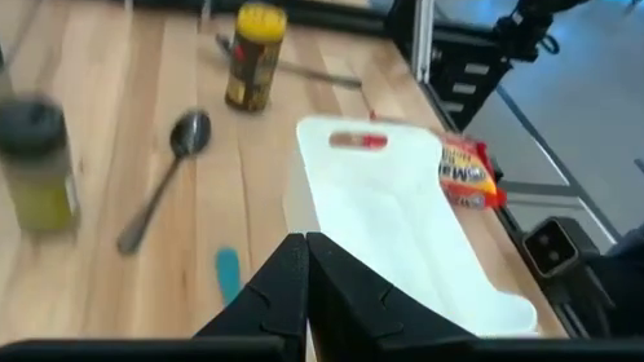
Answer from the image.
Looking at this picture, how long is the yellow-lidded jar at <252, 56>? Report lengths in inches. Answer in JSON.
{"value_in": 4.5}
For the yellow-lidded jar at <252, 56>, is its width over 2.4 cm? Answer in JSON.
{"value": true}
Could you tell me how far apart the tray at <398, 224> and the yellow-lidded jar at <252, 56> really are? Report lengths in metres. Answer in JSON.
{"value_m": 0.221}
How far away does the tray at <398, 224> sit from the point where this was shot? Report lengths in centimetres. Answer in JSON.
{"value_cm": 40.7}
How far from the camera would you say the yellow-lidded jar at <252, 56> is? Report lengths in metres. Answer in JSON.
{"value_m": 0.425}
